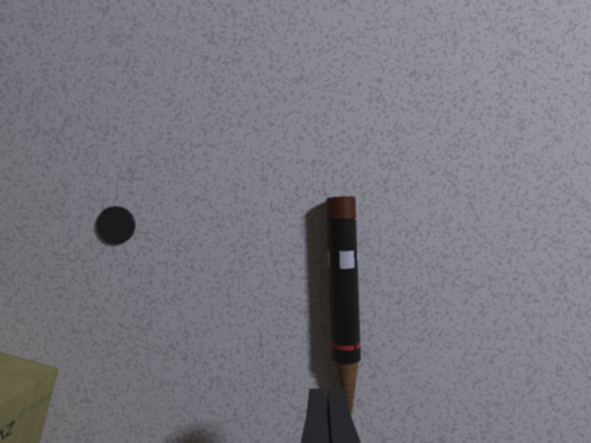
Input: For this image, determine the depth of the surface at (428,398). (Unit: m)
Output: 0.193 m
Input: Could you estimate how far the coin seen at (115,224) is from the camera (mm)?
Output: 193 mm
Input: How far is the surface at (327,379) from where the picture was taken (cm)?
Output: 19.4 cm
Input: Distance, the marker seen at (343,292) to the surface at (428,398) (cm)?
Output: 7.9 cm
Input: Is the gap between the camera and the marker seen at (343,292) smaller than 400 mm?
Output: yes
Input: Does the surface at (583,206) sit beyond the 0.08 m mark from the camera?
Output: yes
